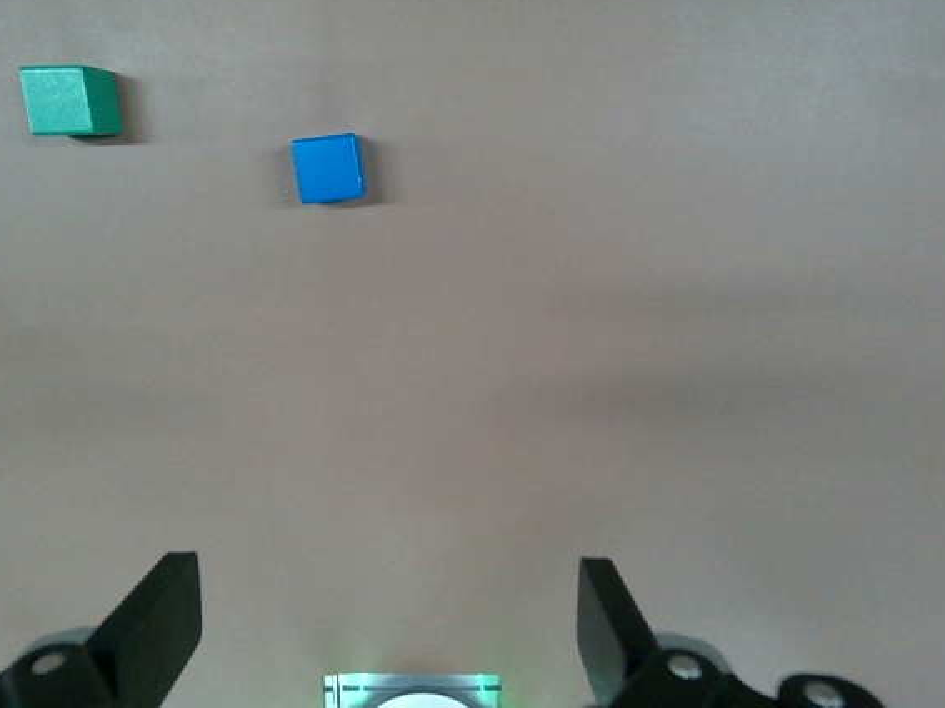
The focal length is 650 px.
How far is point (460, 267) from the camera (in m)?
0.581
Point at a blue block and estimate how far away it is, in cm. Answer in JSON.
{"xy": [329, 169], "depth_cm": 50.3}
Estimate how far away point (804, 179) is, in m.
0.564
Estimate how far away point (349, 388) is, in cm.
61.2
